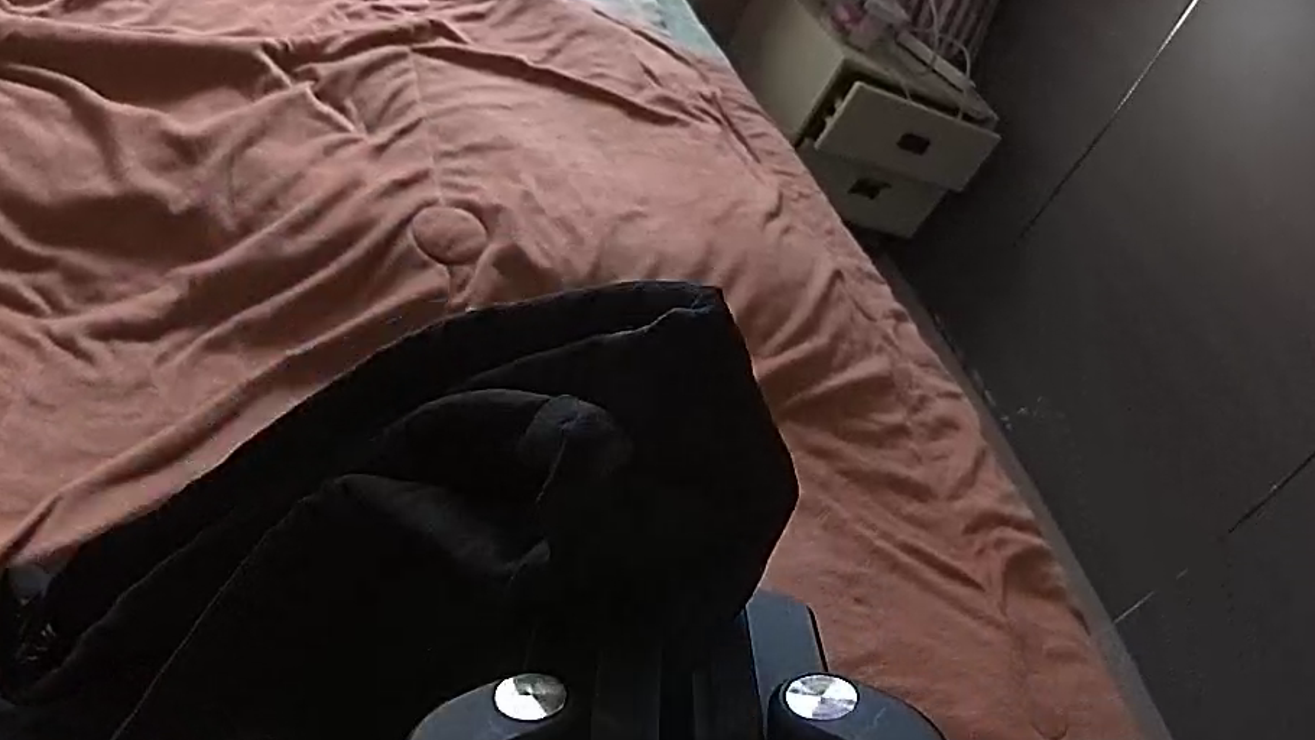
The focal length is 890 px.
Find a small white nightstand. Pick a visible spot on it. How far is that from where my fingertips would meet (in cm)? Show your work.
Where the fingertips would meet: at (657, 518), depth ≈ 13.1 cm
Small white nightstand: at (885, 129), depth ≈ 150.0 cm
Ahead = object depth - fingertip depth = 150.0 - 13.1 = 136.9 cm
Right of the fingertips ≈ 39.5 cm
Down from the fingertips ≈ -31.2 cm
Distance = √(ahead² + right² + down²) = √(136.9² + 39.5² + (-31.2)²) = 145.9 cm
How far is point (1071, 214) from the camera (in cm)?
145.9
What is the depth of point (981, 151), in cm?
158.9
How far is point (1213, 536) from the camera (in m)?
1.146
